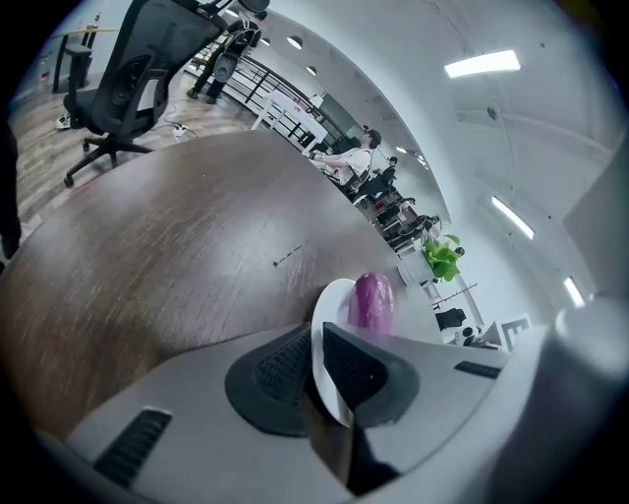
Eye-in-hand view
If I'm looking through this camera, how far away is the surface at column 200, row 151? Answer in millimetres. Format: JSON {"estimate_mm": 124}
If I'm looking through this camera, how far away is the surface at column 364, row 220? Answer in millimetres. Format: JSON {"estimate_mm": 470}
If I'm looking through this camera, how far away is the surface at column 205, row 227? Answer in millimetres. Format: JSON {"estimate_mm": 96}
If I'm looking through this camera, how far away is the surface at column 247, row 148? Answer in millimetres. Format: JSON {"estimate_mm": 196}
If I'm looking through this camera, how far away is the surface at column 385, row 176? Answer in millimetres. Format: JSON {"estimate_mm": 1942}
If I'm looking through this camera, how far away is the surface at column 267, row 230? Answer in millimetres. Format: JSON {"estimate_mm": 143}
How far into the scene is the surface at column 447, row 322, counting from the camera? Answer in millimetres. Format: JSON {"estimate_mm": 2406}
